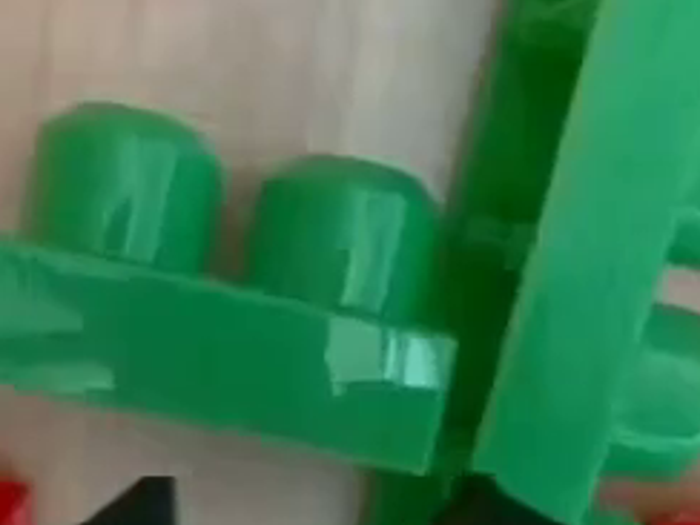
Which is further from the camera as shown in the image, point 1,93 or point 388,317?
point 1,93

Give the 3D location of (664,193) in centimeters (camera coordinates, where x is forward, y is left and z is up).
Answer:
(11.9, -3.7, 0.8)

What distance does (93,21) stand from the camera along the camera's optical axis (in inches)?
5.56

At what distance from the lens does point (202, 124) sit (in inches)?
5.70

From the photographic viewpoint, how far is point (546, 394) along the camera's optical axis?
0.118 meters

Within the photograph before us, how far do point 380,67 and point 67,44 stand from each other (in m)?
0.048

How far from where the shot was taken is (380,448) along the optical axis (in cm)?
11.6

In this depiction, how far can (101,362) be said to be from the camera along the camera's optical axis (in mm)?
114

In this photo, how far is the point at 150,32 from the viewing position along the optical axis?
143mm

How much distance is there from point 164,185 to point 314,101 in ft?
0.123

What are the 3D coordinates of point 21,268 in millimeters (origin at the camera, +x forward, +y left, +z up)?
(112, 41, -1)

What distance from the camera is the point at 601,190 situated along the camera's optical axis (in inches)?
4.65

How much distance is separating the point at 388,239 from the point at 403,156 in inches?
1.32

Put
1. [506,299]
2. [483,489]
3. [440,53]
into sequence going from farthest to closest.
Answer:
[440,53] > [506,299] > [483,489]

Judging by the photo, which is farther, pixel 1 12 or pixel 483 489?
pixel 1 12

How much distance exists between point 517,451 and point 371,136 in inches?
2.20

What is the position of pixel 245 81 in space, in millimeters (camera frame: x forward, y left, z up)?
(145, 17, 28)

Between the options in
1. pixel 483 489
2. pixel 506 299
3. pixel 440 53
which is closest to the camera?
pixel 483 489

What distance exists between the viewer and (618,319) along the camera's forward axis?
4.66 inches

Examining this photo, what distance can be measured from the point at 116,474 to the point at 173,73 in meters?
0.065

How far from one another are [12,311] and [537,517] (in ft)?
0.218

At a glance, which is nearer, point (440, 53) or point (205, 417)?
point (205, 417)

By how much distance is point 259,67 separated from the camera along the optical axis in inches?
5.72
